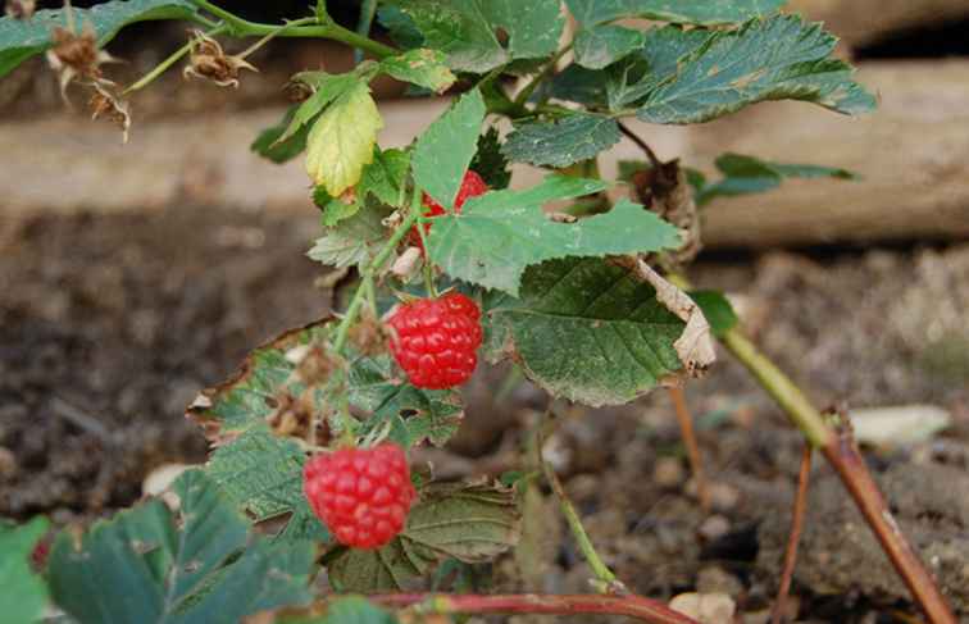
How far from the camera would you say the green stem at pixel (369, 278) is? 13.3in
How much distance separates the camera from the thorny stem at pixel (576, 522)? 15.5in
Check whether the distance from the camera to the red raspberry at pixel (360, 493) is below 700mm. yep
